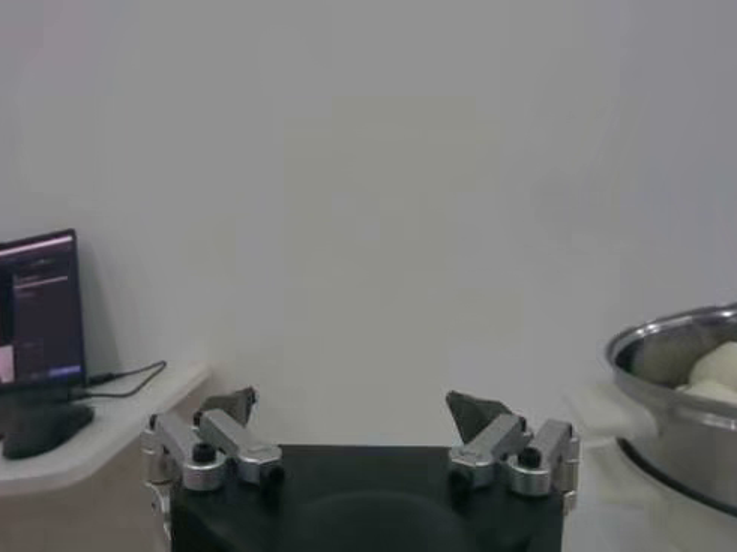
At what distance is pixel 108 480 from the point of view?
80.6cm

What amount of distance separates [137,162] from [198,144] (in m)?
0.108

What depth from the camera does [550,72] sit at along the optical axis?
27.75 inches

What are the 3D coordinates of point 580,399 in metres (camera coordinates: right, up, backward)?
(0.174, -0.102, -0.419)

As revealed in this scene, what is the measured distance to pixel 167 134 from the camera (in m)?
0.756

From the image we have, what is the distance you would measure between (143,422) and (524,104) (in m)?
0.655

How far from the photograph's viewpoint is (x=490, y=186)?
2.372 feet

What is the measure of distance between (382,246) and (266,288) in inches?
7.49

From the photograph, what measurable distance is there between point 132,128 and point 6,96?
0.233 metres

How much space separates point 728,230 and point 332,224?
54.6 cm

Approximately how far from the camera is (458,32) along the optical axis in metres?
0.711

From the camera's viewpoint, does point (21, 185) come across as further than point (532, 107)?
Yes

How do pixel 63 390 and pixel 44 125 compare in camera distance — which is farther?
pixel 44 125

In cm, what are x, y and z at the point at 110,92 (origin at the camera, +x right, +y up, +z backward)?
(-41.3, 29.4, -75.8)

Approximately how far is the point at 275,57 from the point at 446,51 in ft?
0.827

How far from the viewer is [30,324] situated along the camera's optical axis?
0.741 m

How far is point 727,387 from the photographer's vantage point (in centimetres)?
43.8

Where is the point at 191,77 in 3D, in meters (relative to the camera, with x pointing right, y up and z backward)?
(-0.275, 0.308, -0.747)

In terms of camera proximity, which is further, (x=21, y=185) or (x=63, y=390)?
(x=21, y=185)

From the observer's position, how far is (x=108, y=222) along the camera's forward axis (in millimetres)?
774

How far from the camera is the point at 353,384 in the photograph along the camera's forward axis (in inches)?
29.92
